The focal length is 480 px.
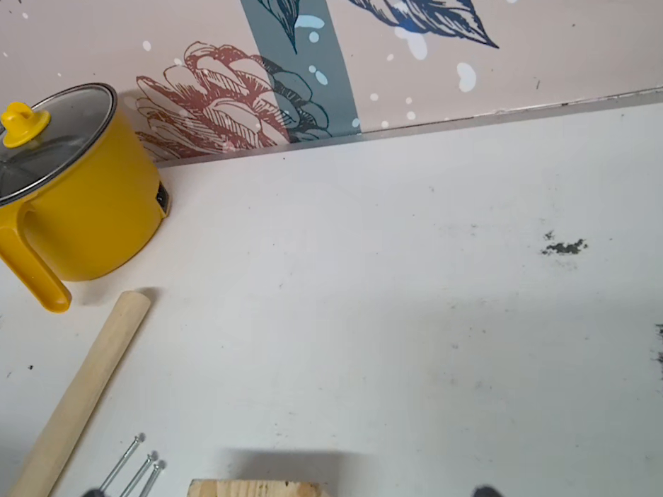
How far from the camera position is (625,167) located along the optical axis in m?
0.380

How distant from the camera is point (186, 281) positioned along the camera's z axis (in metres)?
0.438

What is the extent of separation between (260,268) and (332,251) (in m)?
0.067

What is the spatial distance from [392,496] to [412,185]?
0.243 meters

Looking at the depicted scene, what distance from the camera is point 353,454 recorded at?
30.2 cm

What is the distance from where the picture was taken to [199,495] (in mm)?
268

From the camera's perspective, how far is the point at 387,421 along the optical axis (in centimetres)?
30.9

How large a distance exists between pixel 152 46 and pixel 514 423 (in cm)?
48.4

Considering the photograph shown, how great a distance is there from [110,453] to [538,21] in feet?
1.584

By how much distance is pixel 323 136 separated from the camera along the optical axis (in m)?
0.549

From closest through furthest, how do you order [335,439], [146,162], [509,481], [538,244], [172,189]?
[509,481] < [335,439] < [538,244] < [146,162] < [172,189]

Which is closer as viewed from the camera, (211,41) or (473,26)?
(473,26)

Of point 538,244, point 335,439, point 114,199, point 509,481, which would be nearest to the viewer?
point 509,481

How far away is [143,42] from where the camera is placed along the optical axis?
508 millimetres

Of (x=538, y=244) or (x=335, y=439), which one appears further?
(x=538, y=244)

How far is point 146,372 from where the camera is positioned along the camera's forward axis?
1.264 feet

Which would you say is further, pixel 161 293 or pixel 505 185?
pixel 161 293

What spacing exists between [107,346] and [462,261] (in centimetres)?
29.6

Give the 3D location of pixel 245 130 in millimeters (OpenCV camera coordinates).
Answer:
(-106, -133, 565)

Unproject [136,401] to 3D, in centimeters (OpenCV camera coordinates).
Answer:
(-15.7, 11.4, 37.1)

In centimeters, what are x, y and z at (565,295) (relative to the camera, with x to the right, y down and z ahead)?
(15.2, 2.9, 33.0)

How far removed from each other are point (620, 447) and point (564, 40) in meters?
0.319

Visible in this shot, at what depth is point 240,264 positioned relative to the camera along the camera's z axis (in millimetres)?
433
